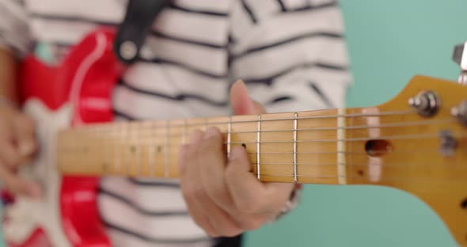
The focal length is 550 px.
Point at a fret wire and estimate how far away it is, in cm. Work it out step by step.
Position in the image: (295, 147)
Edges: (295, 112), (295, 182)
Size in pixels = 182 - 112 = 70 px
Real size: about 4.3 cm
Distance from the camera = focal length * real size / size in pixels = 550 * 4.3 / 70 = 33.8 cm
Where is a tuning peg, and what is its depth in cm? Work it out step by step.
Position in the image: (425, 103)
Edges: (408, 101), (438, 104)
Size in pixels = sqrt((438 - 408)^2 + (104 - 101)^2) = 30 px
Real size: about 1.6 cm
Distance from the camera = focal length * real size / size in pixels = 550 * 1.6 / 30 = 29.3 cm
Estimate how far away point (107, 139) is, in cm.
51.0
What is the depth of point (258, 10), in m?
0.494
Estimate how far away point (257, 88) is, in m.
0.502
